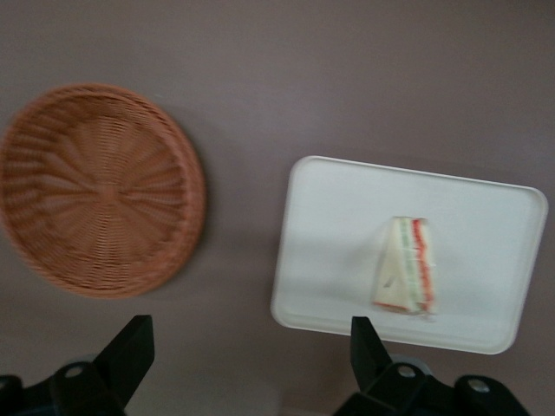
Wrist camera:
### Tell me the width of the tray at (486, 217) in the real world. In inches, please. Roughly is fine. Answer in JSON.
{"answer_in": 11}

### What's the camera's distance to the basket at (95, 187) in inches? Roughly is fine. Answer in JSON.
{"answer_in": 19}

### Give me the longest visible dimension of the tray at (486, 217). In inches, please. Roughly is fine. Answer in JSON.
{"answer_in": 15}

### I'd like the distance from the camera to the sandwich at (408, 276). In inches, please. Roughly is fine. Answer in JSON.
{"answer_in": 17}

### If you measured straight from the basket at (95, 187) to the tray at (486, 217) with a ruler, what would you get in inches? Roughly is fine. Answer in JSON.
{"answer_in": 23}

